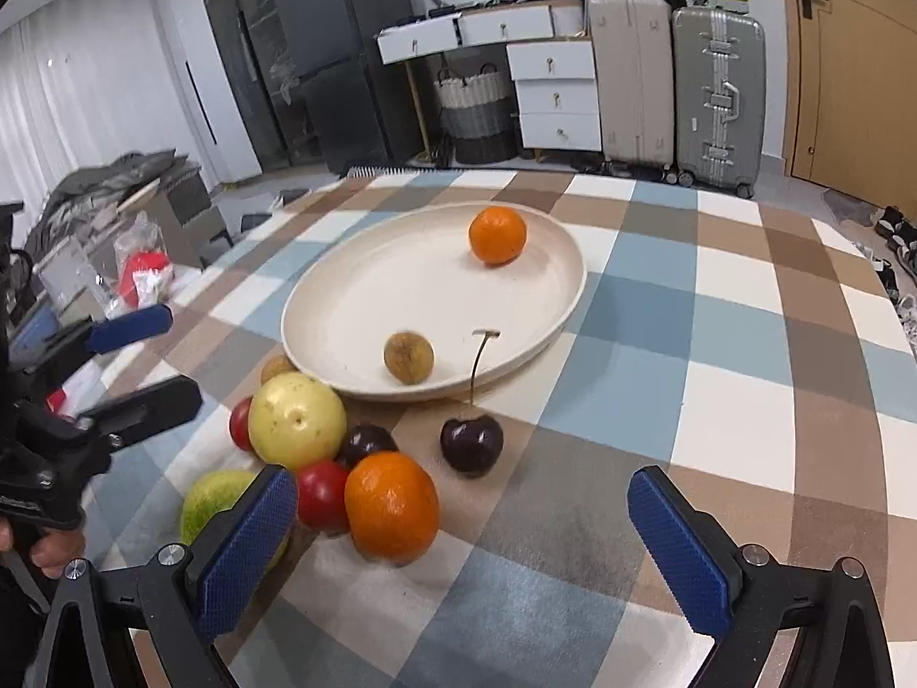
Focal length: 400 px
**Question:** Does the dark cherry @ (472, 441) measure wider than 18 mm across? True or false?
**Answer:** True

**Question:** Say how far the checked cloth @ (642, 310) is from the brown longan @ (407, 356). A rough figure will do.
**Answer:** 157 mm

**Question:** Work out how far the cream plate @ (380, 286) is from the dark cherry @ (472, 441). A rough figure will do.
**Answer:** 184 mm

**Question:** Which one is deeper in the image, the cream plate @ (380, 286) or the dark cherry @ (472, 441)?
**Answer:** The cream plate

